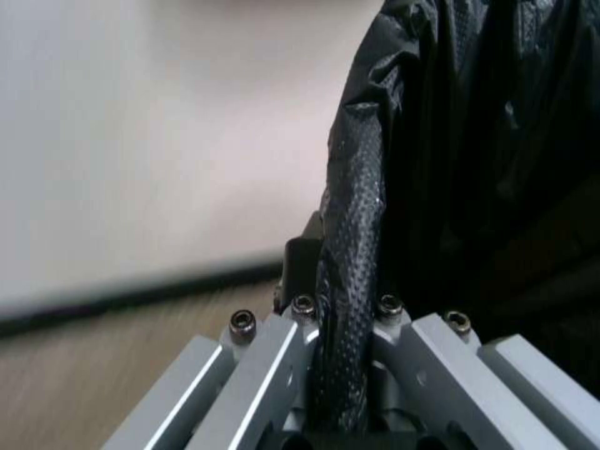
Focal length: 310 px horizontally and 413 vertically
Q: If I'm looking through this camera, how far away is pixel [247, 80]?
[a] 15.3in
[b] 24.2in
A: [a] 15.3in
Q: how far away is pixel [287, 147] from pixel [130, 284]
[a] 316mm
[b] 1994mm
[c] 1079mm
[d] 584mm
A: [a] 316mm
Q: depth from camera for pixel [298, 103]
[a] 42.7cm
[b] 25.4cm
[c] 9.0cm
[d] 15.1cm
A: [a] 42.7cm
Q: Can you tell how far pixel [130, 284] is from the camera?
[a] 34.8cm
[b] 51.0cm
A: [b] 51.0cm
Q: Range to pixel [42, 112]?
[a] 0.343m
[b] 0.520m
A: [a] 0.343m
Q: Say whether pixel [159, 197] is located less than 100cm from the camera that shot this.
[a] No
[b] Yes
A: [b] Yes
